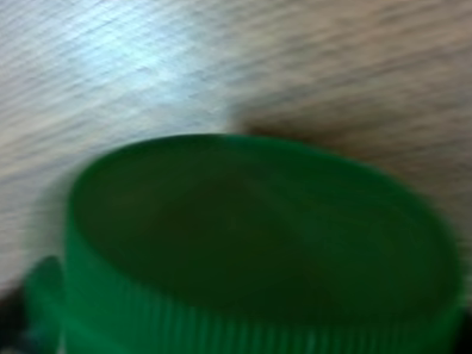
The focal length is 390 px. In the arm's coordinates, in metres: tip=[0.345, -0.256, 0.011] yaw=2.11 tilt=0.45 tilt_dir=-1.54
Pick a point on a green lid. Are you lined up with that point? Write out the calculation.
Green lid: at (252, 247)
Where the gripper would land: (248, 244)
Error right in the image ≈ 0.015 m
Error up in the image ≈ 0.023 m
Image right, in the arm's axes = (cos(yaw), sin(yaw)) = (cos(2.11), sin(2.11)) = (-0.513, 0.858)
Image up, in the arm's axes = (-sin(yaw), cos(yaw)) = (-0.858, -0.513)
Move = error right × image right + error up × image up = 0.015 × (-0.513, 0.858) + 0.023 × (-0.858, -0.513) = (-0.027, 0.001) m
New position = tip + move = (0.345, -0.256) + (-0.027, 0.001) = (0.318, -0.255) m
Distance to move = √((-0.027)² + 0.001²) = 0.027 m
Lined up (within 0.02 m)? 0.027 ≥ 0.02, so no
